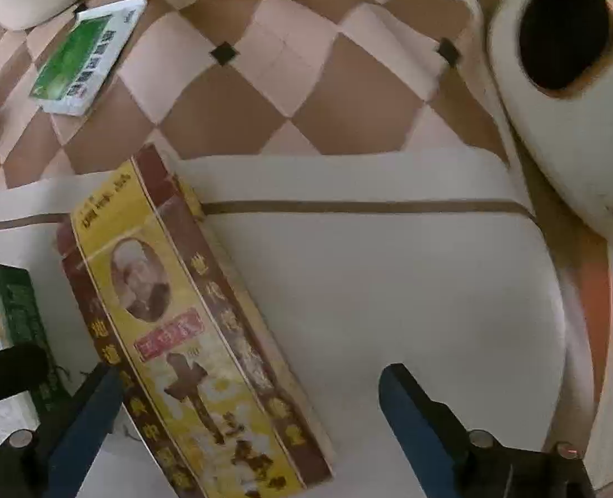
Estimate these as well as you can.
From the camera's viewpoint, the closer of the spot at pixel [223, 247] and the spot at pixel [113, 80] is the spot at pixel [223, 247].
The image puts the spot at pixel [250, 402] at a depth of 10.4 cm.
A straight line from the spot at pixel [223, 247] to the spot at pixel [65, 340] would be 8.8 cm long.
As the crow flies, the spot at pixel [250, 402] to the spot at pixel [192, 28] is 17.3 cm.
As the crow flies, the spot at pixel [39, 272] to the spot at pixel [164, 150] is 8.6 cm.
